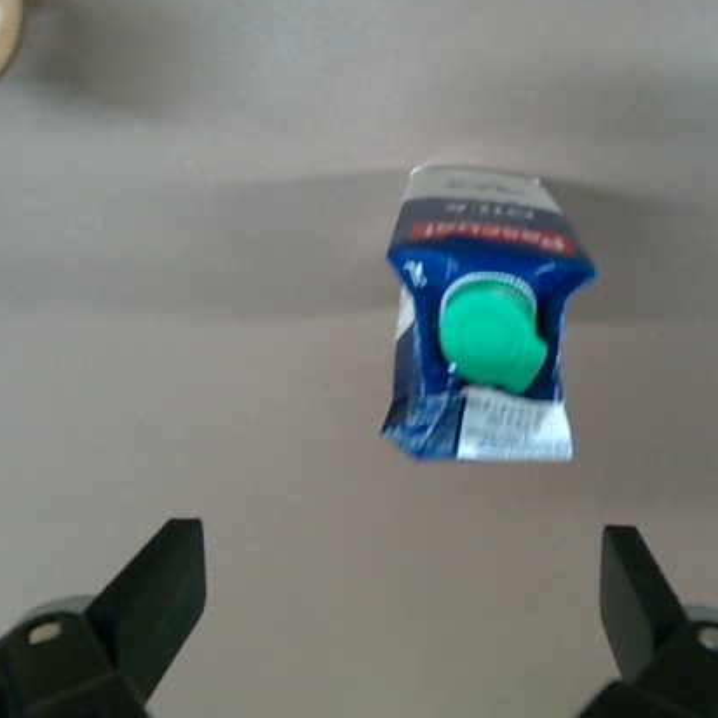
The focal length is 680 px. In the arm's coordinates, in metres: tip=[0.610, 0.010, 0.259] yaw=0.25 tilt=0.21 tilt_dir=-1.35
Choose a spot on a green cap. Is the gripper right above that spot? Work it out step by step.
Green cap: pixel (494, 344)
Where the gripper would land: (416, 434)
Gap right in the picture ≈ 0.026 m
Gap up in the picture ≈ 0.034 m
Picture right, in the arm's axes = (cos(yaw), sin(yaw)) = (cos(0.25), sin(0.25)) = (0.969, 0.247)
Picture up, in the arm's axes = (-sin(yaw), cos(yaw)) = (-0.247, 0.969)
Move = gap right · picture right + gap up · picture up = 0.026 · (0.969, 0.247) + 0.034 · (-0.247, 0.969) = (0.017, 0.039) m
Goal = tip + move = (0.610, 0.010) + (0.017, 0.039) = (0.627, 0.049) m
Distance to move = √(0.017² + 0.039²) = 0.043 m
Lined up (within 0.02 m)? 0.043 ≥ 0.02, so no
